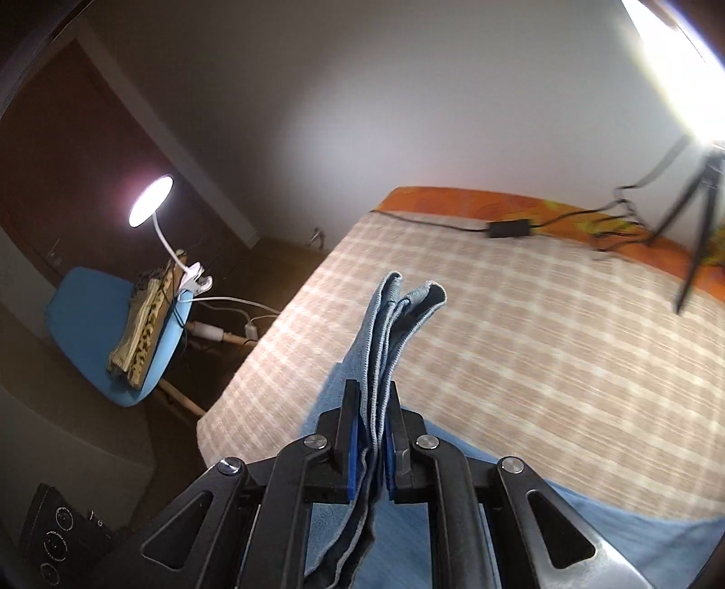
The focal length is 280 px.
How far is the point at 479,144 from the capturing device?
342mm

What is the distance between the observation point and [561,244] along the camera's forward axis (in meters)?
0.293

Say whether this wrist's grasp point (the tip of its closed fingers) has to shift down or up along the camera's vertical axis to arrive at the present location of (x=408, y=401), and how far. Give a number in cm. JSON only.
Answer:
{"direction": "down", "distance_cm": 5.6}

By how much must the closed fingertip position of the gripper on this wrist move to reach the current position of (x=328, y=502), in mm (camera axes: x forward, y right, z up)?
(-63, -11, -18)

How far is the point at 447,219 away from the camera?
41.9 cm

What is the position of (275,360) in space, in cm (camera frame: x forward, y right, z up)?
(39.6, -13.1, -7.1)

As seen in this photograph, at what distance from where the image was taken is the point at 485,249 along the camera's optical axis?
1.135ft

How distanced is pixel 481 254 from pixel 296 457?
0.346 metres

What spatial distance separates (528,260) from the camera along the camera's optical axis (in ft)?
1.005

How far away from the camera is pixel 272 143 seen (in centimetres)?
69.0

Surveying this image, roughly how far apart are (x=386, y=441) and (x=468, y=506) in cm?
3.8

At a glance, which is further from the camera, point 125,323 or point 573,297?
point 125,323

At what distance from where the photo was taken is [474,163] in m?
0.380

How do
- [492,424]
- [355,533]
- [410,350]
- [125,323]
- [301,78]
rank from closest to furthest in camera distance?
[355,533] → [492,424] → [410,350] → [301,78] → [125,323]

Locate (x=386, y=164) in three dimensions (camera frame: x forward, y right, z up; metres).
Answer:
(0.522, 0.044, 0.304)

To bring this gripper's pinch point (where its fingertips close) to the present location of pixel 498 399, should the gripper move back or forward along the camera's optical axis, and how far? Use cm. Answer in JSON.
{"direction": "forward", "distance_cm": 11.0}

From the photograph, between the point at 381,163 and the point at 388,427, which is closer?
the point at 388,427

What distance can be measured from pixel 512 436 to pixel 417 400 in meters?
0.105

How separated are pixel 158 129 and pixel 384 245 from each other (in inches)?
58.01

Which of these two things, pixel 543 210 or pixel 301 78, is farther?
pixel 301 78

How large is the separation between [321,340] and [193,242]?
4.324ft

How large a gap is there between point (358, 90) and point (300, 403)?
0.510 metres

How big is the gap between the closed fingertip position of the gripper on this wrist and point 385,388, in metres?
0.029

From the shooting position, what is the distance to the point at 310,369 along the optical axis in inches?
14.05

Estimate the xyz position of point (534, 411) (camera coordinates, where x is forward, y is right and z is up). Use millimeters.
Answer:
(215, 158, -93)

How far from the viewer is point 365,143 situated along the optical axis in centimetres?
50.0

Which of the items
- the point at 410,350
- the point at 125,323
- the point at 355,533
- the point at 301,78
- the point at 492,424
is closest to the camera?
the point at 355,533
